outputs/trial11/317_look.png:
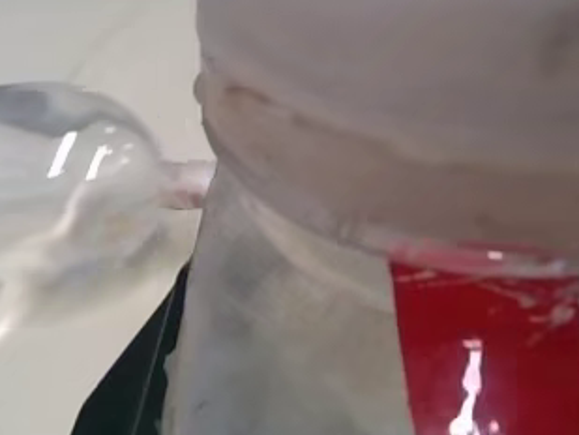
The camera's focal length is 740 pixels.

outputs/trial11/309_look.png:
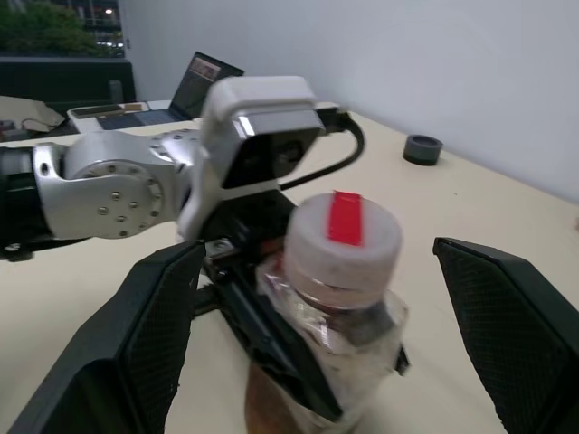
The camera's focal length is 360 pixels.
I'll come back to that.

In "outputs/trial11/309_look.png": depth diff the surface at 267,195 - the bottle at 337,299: 7.2 centimeters
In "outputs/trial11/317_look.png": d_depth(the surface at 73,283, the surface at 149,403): 21.2 centimeters
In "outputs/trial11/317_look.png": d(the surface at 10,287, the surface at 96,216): 5.3 centimeters
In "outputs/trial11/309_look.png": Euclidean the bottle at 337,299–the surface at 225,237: 7.8 centimeters
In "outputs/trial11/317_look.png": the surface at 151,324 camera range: 7.1 centimeters
